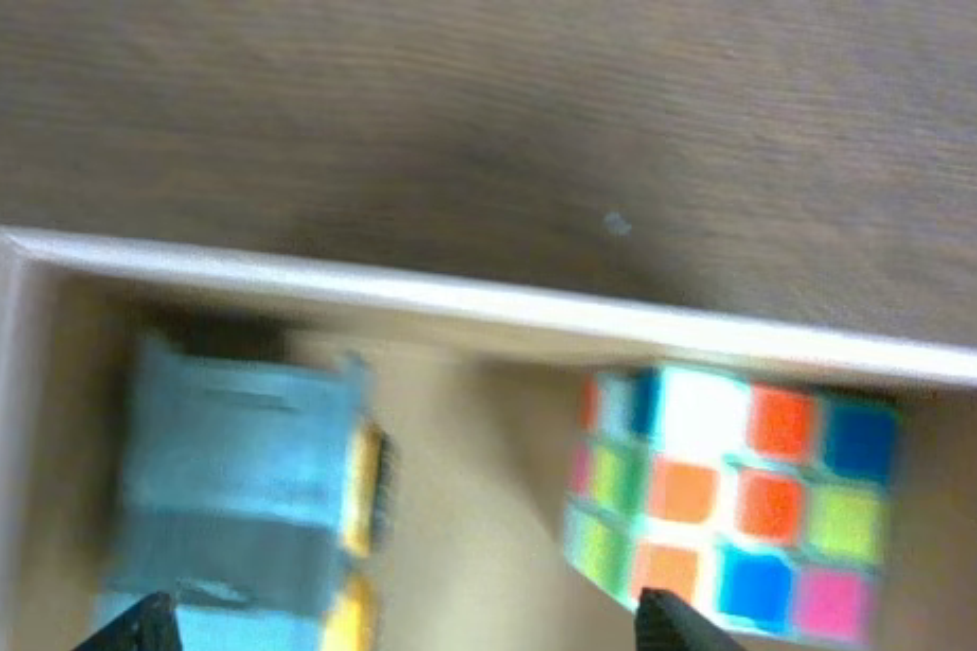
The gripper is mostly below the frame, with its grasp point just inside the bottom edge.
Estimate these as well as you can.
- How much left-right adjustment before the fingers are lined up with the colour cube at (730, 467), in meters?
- right 0.077 m
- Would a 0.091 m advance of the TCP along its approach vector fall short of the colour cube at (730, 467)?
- no
